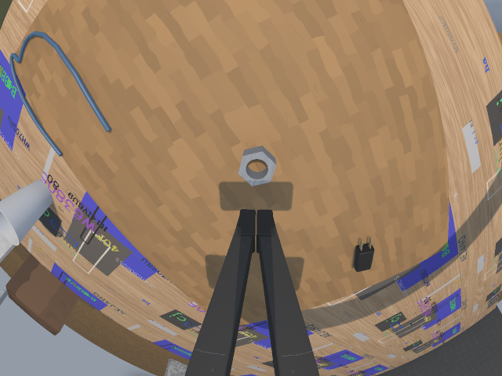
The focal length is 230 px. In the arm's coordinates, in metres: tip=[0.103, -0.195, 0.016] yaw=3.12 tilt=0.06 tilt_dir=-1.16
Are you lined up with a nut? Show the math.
Nut: at (253, 175)
Spot straight below the gripper: (259, 152)
Gap right in the picture ≈ -0.006 m
Gap up in the picture ≈ -0.020 m
Picture right, in the arm's axes = (cos(yaw), sin(yaw)) = (cos(3.12), sin(3.12)) = (-1.000, 0.022)
Picture up, in the arm's axes = (-sin(yaw), cos(yaw)) = (-0.022, -1.000)
Move = gap right × picture right + gap up × picture up = -0.006 × (-1.000, 0.022) + (-0.020) × (-0.022, -1.000) = (0.006, 0.020) m
Goal = tip + move = (0.103, -0.195) + (0.006, 0.020) = (0.109, -0.175) m
Length of the move = √(0.006² + 0.020²) = 0.021 m
Lined up (within 0.02 m)? 0.021 ≥ 0.02, so no
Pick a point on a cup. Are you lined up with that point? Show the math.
Cup: at (23, 210)
Spot straight below the gripper: (259, 152)
Gap right in the picture ≈ -0.322 m
Gap up in the picture ≈ -0.051 m
Picture right, in the arm's axes = (cos(yaw), sin(yaw)) = (cos(3.12), sin(3.12)) = (-1.000, 0.022)
Picture up, in the arm's axes = (-sin(yaw), cos(yaw)) = (-0.022, -1.000)
Move = gap right × picture right + gap up × picture up = -0.322 × (-1.000, 0.022) + (-0.051) × (-0.022, -1.000) = (0.323, 0.044) m
Goal = tip + move = (0.103, -0.195) + (0.323, 0.044) = (0.426, -0.151) m
Length of the move = √(0.323² + 0.044²) = 0.326 m
Lined up (within 0.02 m)? 0.326 ≥ 0.02, so no
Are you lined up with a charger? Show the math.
Charger: at (363, 256)
Spot straight below the gripper: (259, 152)
Gap right in the picture ≈ 0.138 m
Gap up in the picture ≈ -0.127 m
Picture right, in the arm's axes = (cos(yaw), sin(yaw)) = (cos(3.12), sin(3.12)) = (-1.000, 0.022)
Picture up, in the arm's axes = (-sin(yaw), cos(yaw)) = (-0.022, -1.000)
Move = gap right × picture right + gap up × picture up = 0.138 × (-1.000, 0.022) + (-0.127) × (-0.022, -1.000) = (-0.135, 0.130) m
Goal = tip + move = (0.103, -0.195) + (-0.135, 0.130) = (-0.032, -0.065) m
Length of the move = √((-0.135)² + 0.130²) = 0.187 m
Lined up (within 0.02 m)? 0.187 ≥ 0.02, so no
